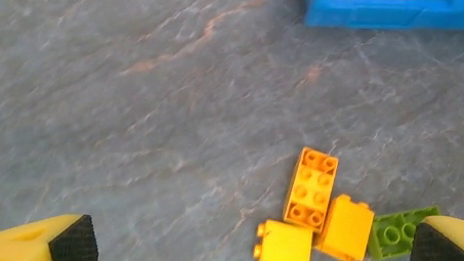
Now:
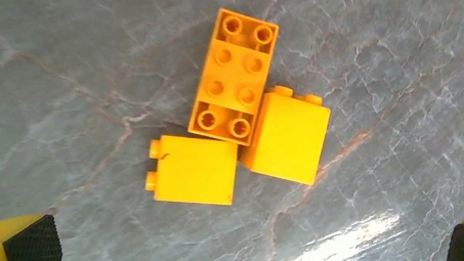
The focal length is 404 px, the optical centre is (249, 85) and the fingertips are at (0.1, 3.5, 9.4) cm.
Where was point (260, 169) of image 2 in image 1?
[327, 247]
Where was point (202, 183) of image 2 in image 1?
[289, 254]
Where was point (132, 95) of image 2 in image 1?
[247, 196]
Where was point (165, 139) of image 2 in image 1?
[268, 222]
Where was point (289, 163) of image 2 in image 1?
[347, 242]
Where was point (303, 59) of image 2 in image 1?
[353, 184]
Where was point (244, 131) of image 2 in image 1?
[318, 221]
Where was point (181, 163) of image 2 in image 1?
[277, 239]
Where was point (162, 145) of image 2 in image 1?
[266, 226]
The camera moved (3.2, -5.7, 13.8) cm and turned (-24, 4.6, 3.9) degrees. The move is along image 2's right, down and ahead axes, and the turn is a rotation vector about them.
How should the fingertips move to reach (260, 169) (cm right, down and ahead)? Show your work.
Same point in image 1: (327, 247)
Lens distortion: small
Without the rotation = (327, 247) rotated by (24, -4.6, -3.9) degrees = (294, 65)
Parallax in y = 65 - 169 = -104 px
Pixels from centre = 65 - 85 = -20 px
Depth = (focal length · move down - pixels from centre · move ahead) / parallax = (404 · (-5.7) - (-20) · 13.8) / (-104) = (-2302.8 - (-276)) / (-104) = -2026.8 / (-104) = 19.5 cm
Right of the camera = (x - centre x) · depth / focal length = (260 - 249) · 19.5 / 404 = 0.5 cm
Down from the camera = (y - centre y) · depth / focal length = (169 - 85) · 19.5 / 404 = 4.1 cm
Offset = (right, down, depth) - fingertips = (0.5, 4.1, 19.5) - (0.1, 3.5, 9.4) = (0.4, 0.6, 10.1) cm
Between the fingers? no
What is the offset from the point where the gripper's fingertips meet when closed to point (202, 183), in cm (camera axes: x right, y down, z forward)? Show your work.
Same point in image 1: (289, 254)
Lens distortion: small
Without the rotation = (289, 254) rotated by (24, -4.6, -3.9) degrees = (259, 74)
Parallax in y = 74 - 183 = -109 px
Pixels from centre = 74 - 85 = -11 px
Depth = (focal length · move down - pixels from centre · move ahead) / parallax = (404 · (-5.7) - (-11) · 13.8) / (-109) = (-2302.8 - (-151.8)) / (-109) = -2151 / (-109) = 19.7 cm
Right of the camera = (x - centre x) · depth / focal length = (202 - 249) · 19.7 / 404 = -2.3 cm
Down from the camera = (y - centre y) · depth / focal length = (183 - 85) · 19.7 / 404 = 4.8 cm
Offset = (right, down, depth) - fingertips = (-2.3, 4.8, 19.7) - (0.1, 3.5, 9.4) = (-2.4, 1.3, 10.3) cm
Between the fingers? no
